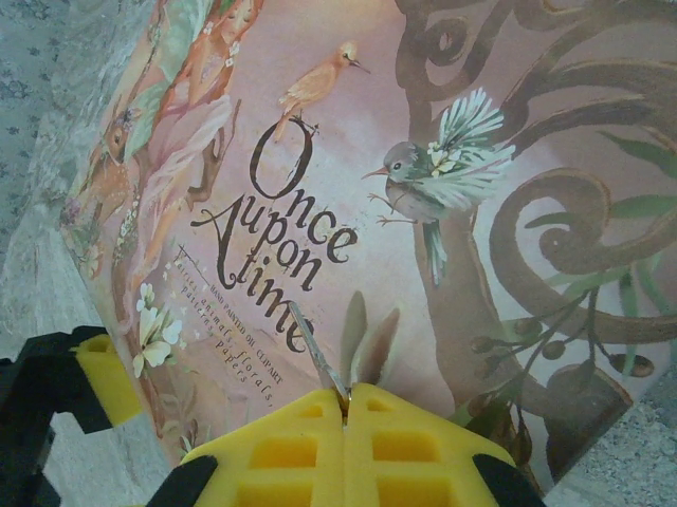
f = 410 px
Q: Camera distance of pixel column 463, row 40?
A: approx. 10.3cm
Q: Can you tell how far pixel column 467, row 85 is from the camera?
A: approx. 10.1cm
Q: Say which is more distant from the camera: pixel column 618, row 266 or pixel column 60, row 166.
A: pixel column 60, row 166
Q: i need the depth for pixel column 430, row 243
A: approx. 10.1cm
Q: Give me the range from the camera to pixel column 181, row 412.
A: approx. 14.4cm
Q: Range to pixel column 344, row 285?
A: approx. 11.3cm
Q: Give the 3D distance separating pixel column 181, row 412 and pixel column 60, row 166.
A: approx. 45.8cm
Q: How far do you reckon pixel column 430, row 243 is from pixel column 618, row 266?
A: approx. 3.9cm
